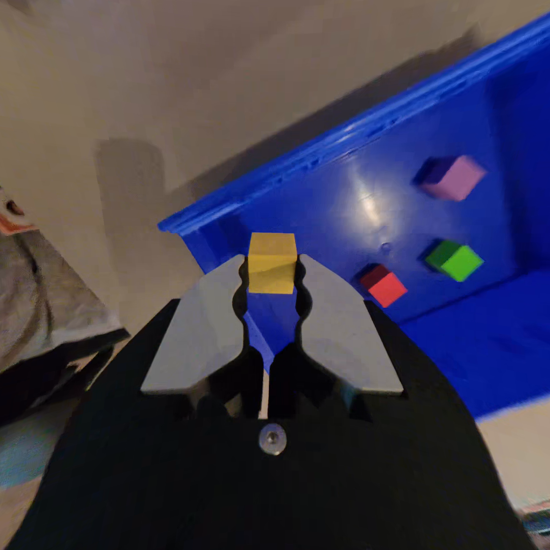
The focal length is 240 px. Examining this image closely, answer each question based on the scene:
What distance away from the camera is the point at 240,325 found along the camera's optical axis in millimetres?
82

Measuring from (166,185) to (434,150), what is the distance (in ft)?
0.764

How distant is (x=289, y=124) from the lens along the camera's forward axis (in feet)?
0.646

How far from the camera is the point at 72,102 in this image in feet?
0.613

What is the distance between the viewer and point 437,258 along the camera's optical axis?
8.72 inches

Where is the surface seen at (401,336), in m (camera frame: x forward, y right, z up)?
(0.080, 0.042, -0.020)

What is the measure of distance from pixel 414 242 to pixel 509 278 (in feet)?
0.360

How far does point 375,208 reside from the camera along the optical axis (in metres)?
0.219

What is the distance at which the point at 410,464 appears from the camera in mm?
47

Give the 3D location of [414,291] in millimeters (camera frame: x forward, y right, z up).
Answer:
(246, 143, -17)

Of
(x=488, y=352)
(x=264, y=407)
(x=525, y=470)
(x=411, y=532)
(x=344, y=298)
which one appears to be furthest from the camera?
(x=525, y=470)

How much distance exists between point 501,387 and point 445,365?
3.6 cm

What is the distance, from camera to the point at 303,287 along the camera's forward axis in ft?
0.335

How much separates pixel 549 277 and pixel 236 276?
301 mm

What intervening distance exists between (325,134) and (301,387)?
0.354 feet

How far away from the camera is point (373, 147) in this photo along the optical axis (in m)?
0.202

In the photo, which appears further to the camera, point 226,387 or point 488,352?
point 488,352

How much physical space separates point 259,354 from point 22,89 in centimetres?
28.2

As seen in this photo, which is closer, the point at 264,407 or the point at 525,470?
the point at 264,407

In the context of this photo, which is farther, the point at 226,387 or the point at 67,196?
the point at 67,196

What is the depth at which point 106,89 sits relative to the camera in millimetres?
185

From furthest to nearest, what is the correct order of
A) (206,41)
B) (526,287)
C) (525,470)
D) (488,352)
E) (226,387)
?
(525,470), (526,287), (488,352), (206,41), (226,387)

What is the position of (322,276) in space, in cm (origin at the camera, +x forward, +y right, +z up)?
(10.8, 2.1, -0.1)
